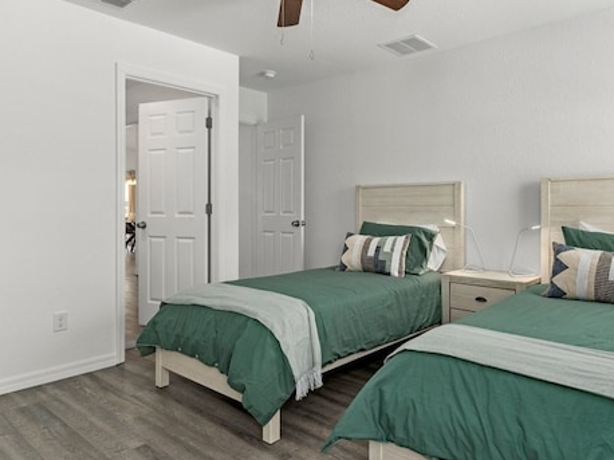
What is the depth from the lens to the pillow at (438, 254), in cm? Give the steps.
Edge pixels: (441, 233), (429, 270)
Physical size across the view ≈ 32.7 cm
Apparent size = sqrt((441 - 429)^2 + (270 - 233)^2) = 39 px
Focal length ≈ 470 px
Depth = focal length * physical size / apparent size = 470 * 32.7 / 39 = 394.1 cm
